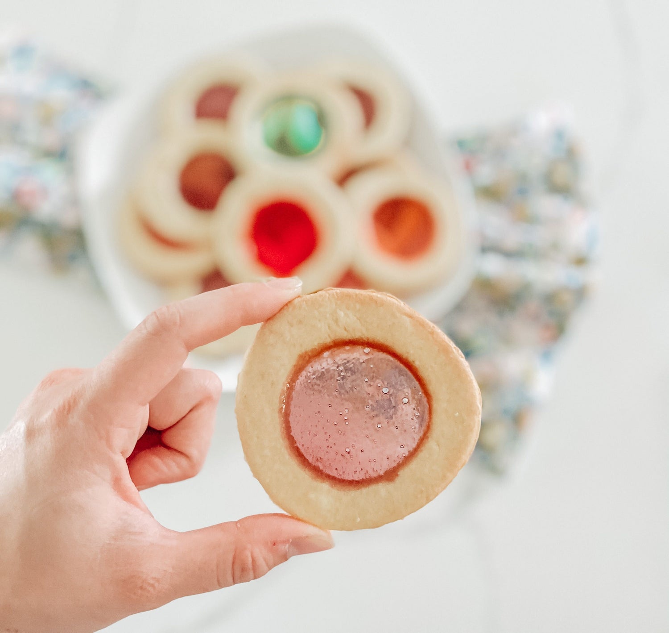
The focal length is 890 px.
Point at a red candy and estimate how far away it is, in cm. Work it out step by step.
Pixel: (283, 236)
Endpoints: (281, 200), (285, 276)
Size in the image = sqrt((285 - 281)^2 + (276 - 200)^2) = 76 px
Actual size: about 3.8 cm
Distance from the camera = focal length * actual size / size in the image = 890 * 3.8 / 76 = 44.5 cm
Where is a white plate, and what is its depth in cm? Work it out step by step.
Pixel: (140, 131)
Endpoints: (80, 197), (444, 151)
Size in the image = sqrt((444 - 80)^2 + (197 - 151)^2) = 367 px
Actual size: about 19.6 cm
Distance from the camera = focal length * actual size / size in the image = 890 * 19.6 / 367 = 47.5 cm
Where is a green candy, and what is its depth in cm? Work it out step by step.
Pixel: (293, 127)
Endpoints: (262, 120), (324, 133)
Size in the image = sqrt((324 - 262)^2 + (133 - 120)^2) = 63 px
Actual size: about 3.3 cm
Distance from the camera = focal length * actual size / size in the image = 890 * 3.3 / 63 = 46.6 cm
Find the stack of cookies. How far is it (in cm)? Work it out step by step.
Pixel: (287, 185)
Endpoints: (138, 177), (453, 196)
Size in the image = sqrt((453 - 138)^2 + (196 - 177)^2) = 316 px
Actual size: about 16.5 cm
Distance from the camera = focal length * actual size / size in the image = 890 * 16.5 / 316 = 46.5 cm
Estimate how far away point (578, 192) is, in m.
0.50
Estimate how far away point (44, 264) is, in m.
0.48
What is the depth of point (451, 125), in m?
0.52
